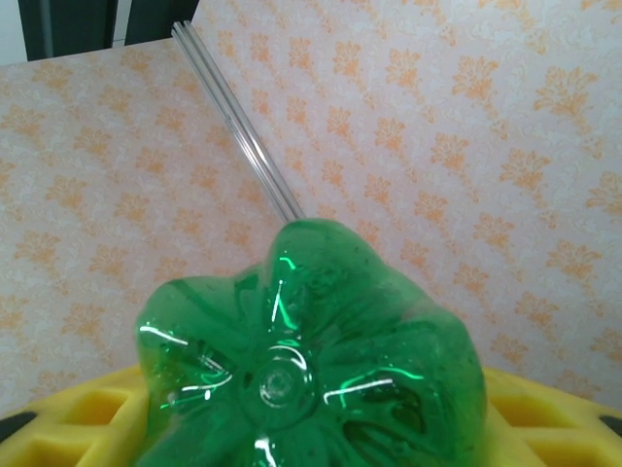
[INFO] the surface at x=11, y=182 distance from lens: 54 cm
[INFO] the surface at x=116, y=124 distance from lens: 64 cm
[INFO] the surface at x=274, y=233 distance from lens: 75 cm
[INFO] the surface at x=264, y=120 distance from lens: 72 cm
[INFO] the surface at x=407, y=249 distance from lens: 62 cm
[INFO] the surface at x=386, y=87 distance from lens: 52 cm
